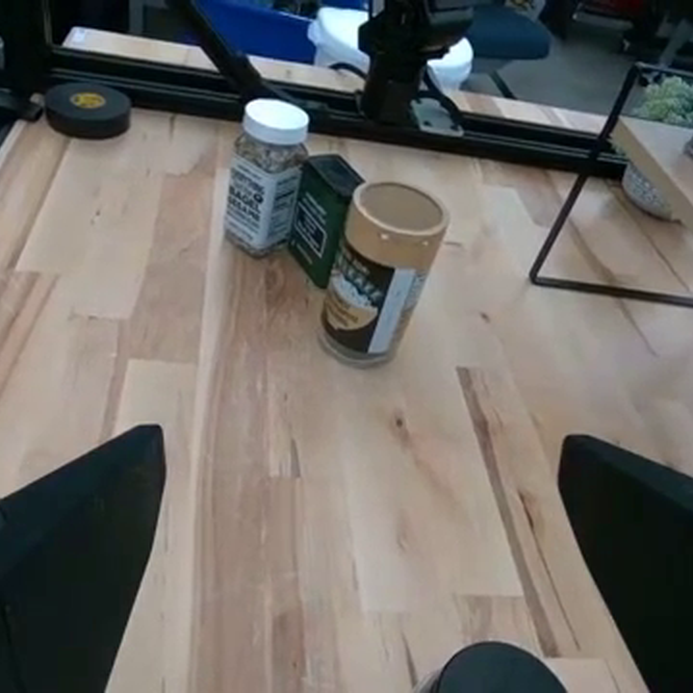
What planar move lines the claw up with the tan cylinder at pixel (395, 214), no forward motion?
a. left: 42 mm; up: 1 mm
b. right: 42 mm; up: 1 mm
b.

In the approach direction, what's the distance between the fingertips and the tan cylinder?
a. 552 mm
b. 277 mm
b.

